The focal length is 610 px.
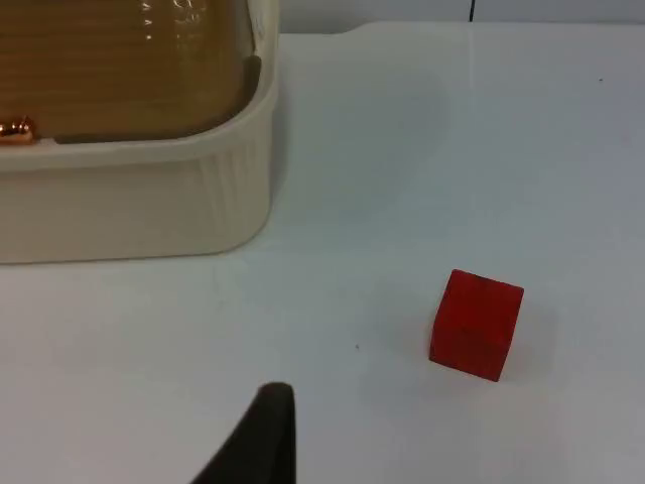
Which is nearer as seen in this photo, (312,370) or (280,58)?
(312,370)

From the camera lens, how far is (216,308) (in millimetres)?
472

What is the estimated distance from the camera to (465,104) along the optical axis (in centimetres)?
62.6

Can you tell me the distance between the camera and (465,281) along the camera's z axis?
1.368ft

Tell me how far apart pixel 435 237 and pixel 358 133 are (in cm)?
15.2

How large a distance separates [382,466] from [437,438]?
0.135ft

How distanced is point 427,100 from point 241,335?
33.0 centimetres

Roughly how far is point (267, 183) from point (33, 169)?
171 millimetres

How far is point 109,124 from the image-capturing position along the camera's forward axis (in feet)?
1.28

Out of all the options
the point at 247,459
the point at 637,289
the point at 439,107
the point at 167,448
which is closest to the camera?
the point at 247,459

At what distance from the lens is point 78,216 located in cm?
45.2

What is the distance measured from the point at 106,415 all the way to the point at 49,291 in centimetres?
12.7

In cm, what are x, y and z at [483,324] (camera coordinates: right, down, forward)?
(10.4, 4.1, 39.5)

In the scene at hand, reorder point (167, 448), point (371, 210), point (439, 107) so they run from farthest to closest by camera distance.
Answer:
point (439, 107) → point (371, 210) → point (167, 448)

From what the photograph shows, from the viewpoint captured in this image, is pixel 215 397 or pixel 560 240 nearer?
pixel 215 397

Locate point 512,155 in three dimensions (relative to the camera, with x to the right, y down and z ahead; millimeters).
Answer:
(177, -96, 572)

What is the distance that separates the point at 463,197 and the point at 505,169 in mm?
55

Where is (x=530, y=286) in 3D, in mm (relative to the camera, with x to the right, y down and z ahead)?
(161, 21, 474)

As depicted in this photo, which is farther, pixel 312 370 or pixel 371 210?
pixel 371 210

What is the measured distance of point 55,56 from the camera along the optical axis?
37.9 centimetres

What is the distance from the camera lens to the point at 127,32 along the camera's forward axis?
377mm

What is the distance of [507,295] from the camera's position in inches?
16.05

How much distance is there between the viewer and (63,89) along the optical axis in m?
0.39
